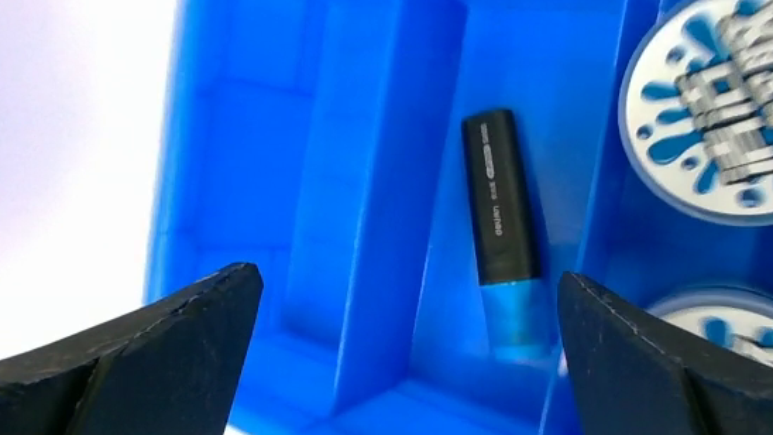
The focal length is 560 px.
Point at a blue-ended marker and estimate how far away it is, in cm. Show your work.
Pixel: (514, 291)
Opposite edges: (485, 112), (525, 361)
Apparent span = √((525 − 485)² + (361 − 112)²) = 252 px
Actual span ≈ 10.6 cm
Depth = focal length × actual span ÷ apparent span = 560 × 10.6 ÷ 252 = 23.6 cm
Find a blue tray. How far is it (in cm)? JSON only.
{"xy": [344, 34], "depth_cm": 28.4}
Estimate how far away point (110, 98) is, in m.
0.379
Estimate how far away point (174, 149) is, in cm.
23.0
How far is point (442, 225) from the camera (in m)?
0.260
